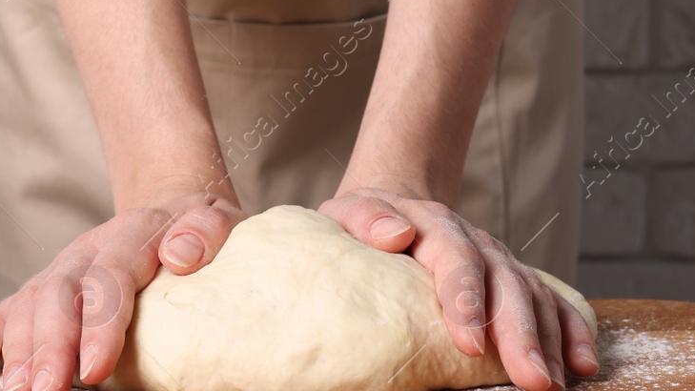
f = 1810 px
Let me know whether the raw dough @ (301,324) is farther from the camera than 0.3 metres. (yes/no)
Yes
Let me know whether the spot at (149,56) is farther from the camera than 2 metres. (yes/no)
No
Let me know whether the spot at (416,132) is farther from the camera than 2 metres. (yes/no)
No
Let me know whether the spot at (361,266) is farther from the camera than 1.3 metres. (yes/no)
No
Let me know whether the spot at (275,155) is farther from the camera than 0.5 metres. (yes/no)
Yes
